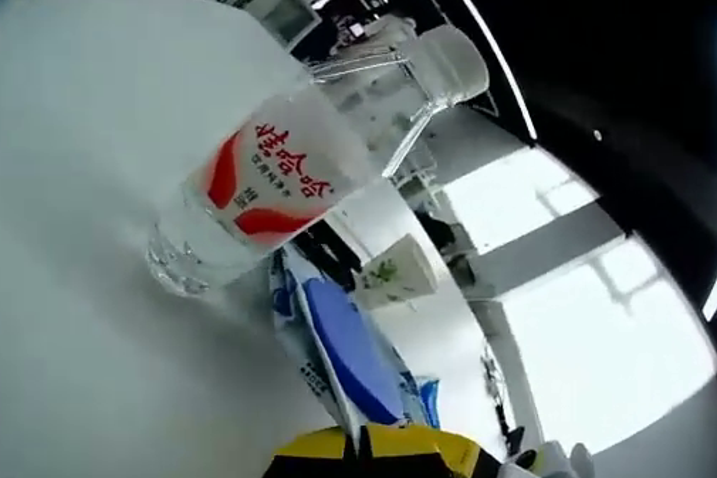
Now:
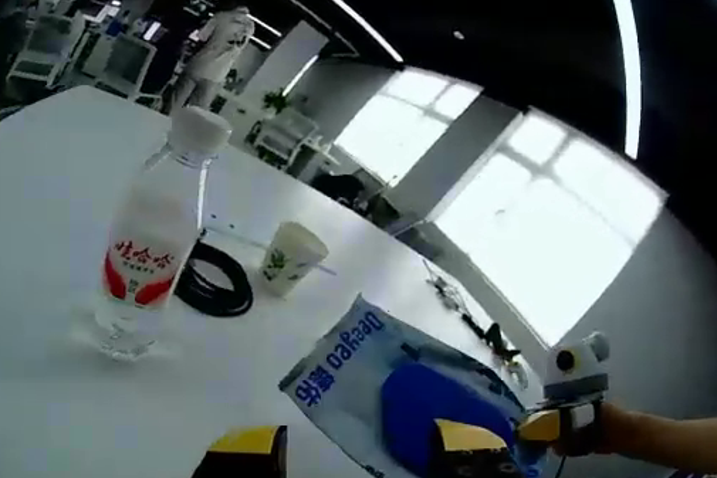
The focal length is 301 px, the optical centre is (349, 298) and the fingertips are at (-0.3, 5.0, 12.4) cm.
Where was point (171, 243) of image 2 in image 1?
[338, 170]
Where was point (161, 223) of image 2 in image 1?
[342, 133]
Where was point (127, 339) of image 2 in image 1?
[186, 266]
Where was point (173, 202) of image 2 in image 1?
[372, 118]
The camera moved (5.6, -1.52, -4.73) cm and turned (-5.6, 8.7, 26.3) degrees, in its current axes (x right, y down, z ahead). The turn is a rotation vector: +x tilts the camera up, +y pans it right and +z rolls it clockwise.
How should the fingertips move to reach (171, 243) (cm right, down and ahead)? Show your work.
Same point in image 1: (338, 170)
Lens distortion: large, but it has little effect on this depth
Corrected for the turn = (338, 170) rotated by (5.6, -8.7, -26.3) degrees = (224, 160)
Shift in y = 160 − 243 = -83 px
Pixels from centre = 160 − 298 = -138 px
Depth = (focal length × move down − pixels from centre × move ahead) / shift = (301 × (-1.52) − (-138) × (-4.73)) / (-83) = (-457.52 − 652.74) / (-83) = -1110.26 / (-83) = 13.4 cm
Right of the camera ≈ -9.2 cm
Down from the camera ≈ -2.9 cm
Offset = (right, down, depth) − fingertips = (-9.2, -2.9, 13.4) − (-0.3, 5.0, 12.4) = (-8.9, -7.9, 1.0) cm
If I closed now, would that point be between the fingertips? no
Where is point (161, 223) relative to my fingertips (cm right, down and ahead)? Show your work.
Same point in image 1: (342, 133)
Lens distortion: large, but it has little effect on this depth
Corrected for the turn = (342, 133) rotated by (5.6, -8.7, -26.3) degrees = (208, 120)
Shift in y = 120 − 223 = -103 px
Pixels from centre = 120 − 298 = -178 px
Depth = (focal length × move down − pixels from centre × move ahead) / shift = (301 × (-1.52) − (-178) × (-4.73)) / (-103) = (-457.52 − 841.94) / (-103) = -1299.46 / (-103) = 12.6 cm
Right of the camera ≈ -9.5 cm
Down from the camera ≈ -3.8 cm
Offset = (right, down, depth) − fingertips = (-9.5, -3.8, 12.6) − (-0.3, 5.0, 12.4) = (-9.2, -8.8, 0.2) cm
If I closed now, would that point be between the fingertips? no
